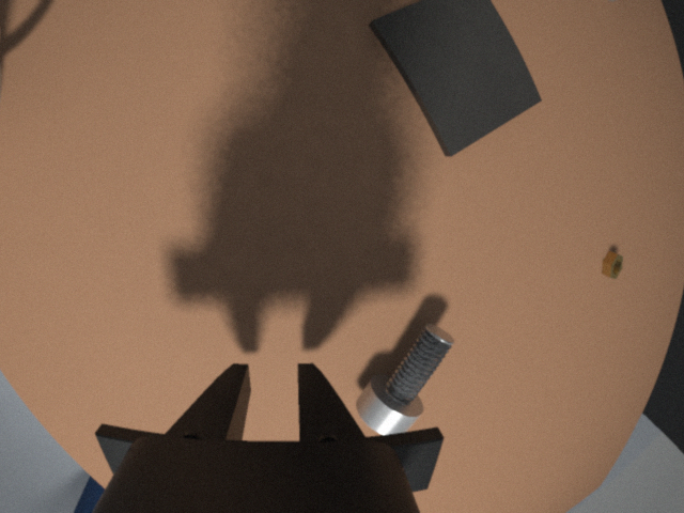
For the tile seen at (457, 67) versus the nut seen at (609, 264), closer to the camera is the tile.
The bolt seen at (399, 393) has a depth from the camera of 0.136 m.
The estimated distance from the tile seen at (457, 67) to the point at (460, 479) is 0.284 m.
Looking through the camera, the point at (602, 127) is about 0.139 m away.
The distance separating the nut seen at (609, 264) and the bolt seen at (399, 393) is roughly 0.163 m.
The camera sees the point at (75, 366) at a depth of 0.124 m.
